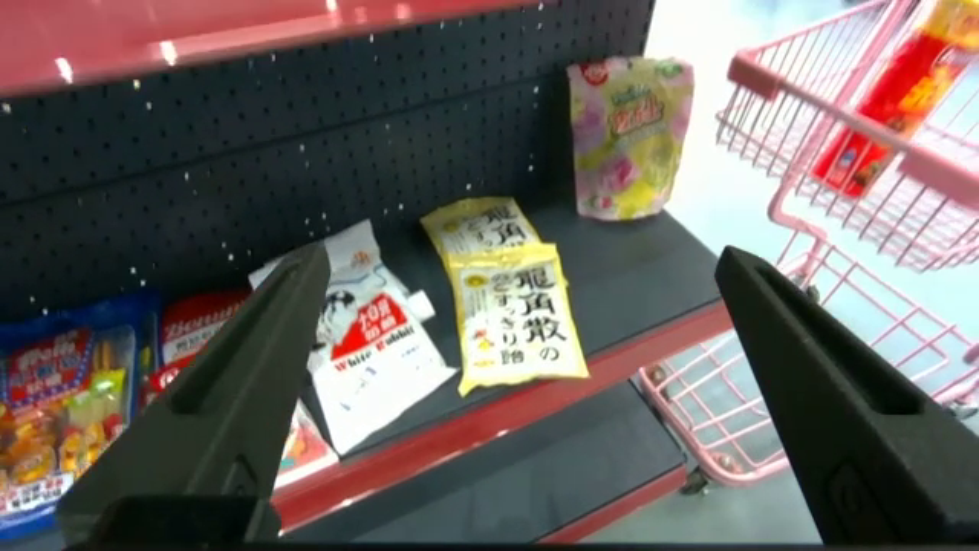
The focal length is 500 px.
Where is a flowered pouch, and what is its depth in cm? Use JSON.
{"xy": [630, 91], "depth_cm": 61.8}
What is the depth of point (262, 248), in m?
0.61
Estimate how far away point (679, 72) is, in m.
0.62
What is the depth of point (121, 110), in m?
0.45
